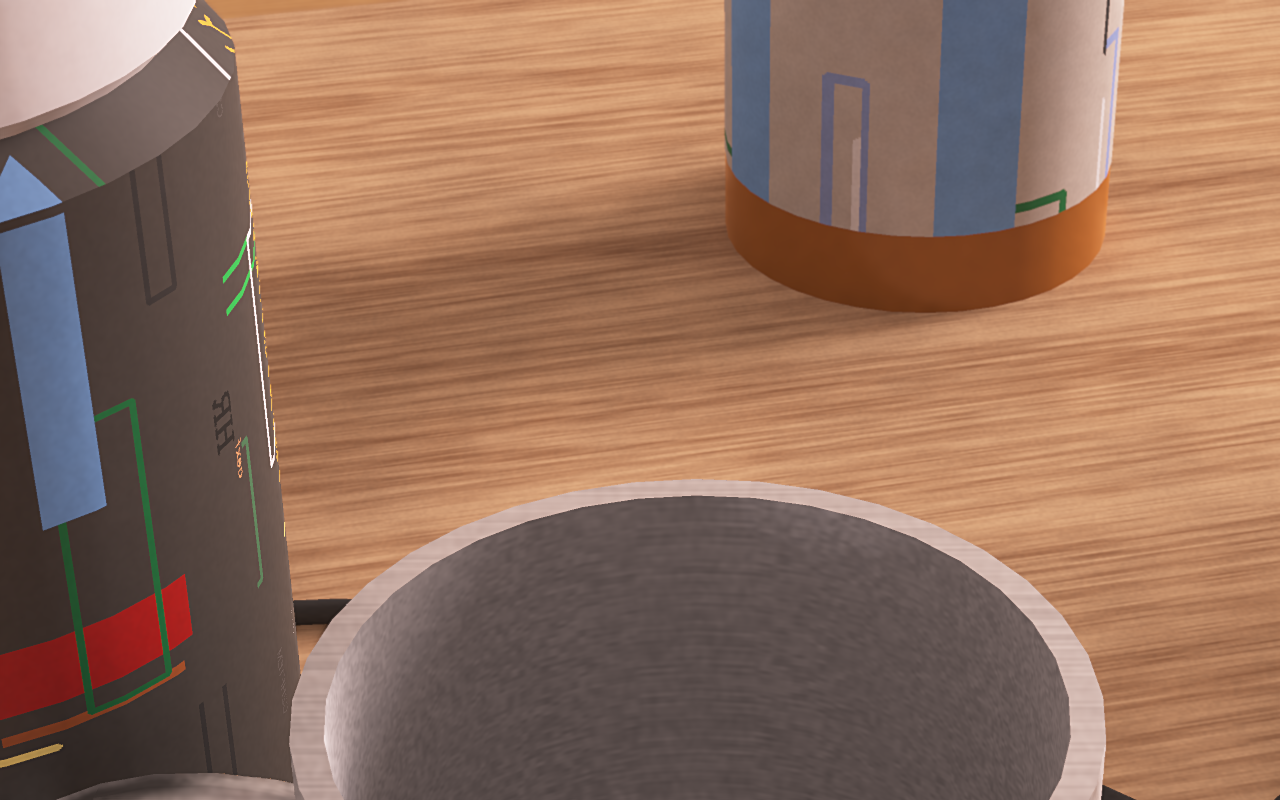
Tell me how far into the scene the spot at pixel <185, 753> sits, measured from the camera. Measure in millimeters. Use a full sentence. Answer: The spot at pixel <185, 753> has a depth from the camera of 262 millimeters.
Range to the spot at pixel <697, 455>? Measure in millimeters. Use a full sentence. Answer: The camera sees the spot at pixel <697, 455> at a depth of 427 millimeters.
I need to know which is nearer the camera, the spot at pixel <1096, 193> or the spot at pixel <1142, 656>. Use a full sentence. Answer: The nearer to the camera, of the spot at pixel <1096, 193> and the spot at pixel <1142, 656>, is the spot at pixel <1142, 656>.
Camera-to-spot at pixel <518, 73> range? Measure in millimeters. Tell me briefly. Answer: The depth of the spot at pixel <518, 73> is 555 millimeters.
